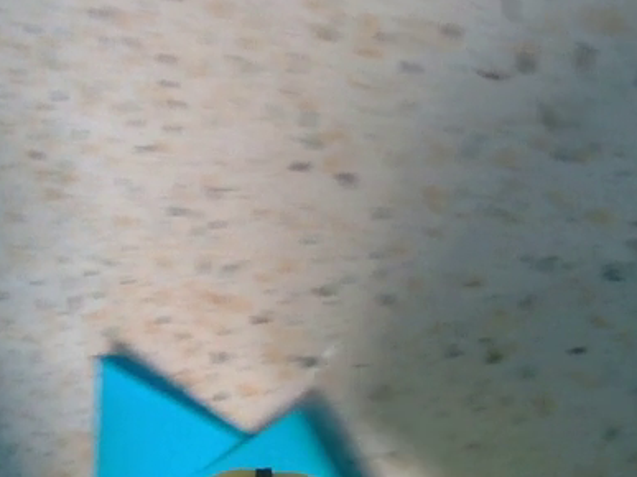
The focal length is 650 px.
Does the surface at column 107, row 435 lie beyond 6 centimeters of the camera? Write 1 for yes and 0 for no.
1
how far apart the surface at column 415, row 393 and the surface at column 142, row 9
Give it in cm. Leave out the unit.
8
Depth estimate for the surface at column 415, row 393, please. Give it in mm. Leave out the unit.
97
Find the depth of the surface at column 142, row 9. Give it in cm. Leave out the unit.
12
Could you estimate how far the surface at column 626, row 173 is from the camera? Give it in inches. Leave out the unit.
3
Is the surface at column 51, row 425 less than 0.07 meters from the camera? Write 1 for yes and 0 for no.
0
